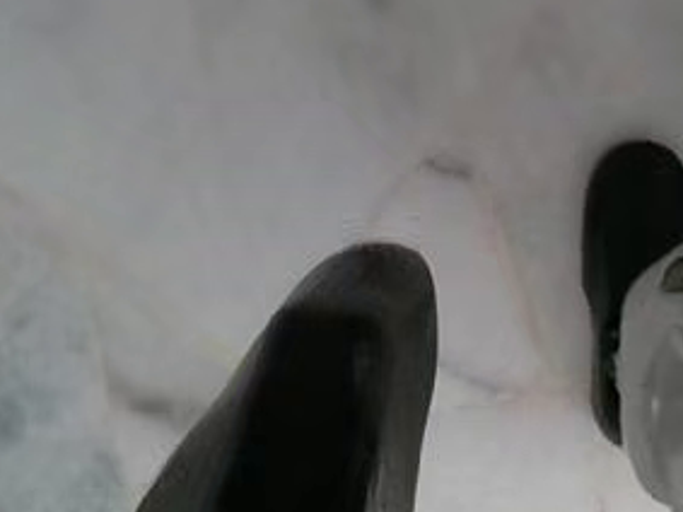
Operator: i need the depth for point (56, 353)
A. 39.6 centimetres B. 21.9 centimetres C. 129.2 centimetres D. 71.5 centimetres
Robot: D. 71.5 centimetres
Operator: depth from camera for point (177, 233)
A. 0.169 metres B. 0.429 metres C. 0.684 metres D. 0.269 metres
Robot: C. 0.684 metres
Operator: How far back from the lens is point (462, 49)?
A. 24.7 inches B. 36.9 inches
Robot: A. 24.7 inches
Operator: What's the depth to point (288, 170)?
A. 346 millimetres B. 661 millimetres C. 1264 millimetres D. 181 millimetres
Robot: B. 661 millimetres
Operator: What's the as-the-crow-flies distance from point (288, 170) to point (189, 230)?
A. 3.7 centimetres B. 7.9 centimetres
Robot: B. 7.9 centimetres
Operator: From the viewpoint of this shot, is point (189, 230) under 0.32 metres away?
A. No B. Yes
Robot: A. No
